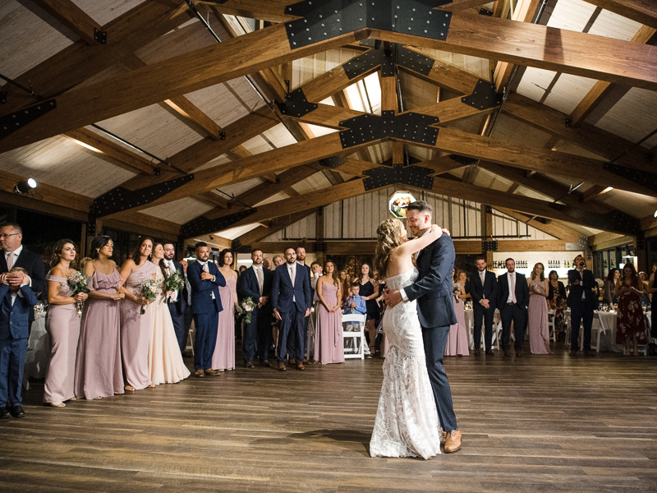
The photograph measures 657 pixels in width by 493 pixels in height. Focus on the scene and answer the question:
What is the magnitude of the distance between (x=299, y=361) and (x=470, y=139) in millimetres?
5511

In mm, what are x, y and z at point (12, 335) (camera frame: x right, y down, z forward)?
(-2511, 709, 4018)

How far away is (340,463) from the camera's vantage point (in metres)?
2.87

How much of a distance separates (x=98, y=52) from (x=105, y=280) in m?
3.44

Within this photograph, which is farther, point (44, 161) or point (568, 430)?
point (44, 161)

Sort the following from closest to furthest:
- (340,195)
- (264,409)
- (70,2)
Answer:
(264,409), (70,2), (340,195)

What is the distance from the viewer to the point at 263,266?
8132mm

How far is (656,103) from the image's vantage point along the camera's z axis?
7.41 meters

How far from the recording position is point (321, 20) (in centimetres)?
557

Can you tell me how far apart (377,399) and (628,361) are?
4.87 m

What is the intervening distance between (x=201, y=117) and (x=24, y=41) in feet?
12.1

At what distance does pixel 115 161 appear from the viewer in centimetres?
1006

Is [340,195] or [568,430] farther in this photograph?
[340,195]

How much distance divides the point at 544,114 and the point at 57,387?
894 cm

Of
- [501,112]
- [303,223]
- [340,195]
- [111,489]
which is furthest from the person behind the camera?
[303,223]

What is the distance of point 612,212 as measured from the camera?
12.8 meters

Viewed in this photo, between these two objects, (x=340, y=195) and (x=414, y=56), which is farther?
(x=340, y=195)

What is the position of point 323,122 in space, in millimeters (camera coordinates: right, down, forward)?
(-88, -2486, 9965)

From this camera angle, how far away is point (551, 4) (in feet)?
21.4

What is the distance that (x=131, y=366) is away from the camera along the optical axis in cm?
521

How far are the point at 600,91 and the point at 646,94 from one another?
64 cm

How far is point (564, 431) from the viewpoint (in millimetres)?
3506

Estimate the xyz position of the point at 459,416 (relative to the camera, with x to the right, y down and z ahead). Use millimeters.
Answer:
(1055, 1365, 3991)
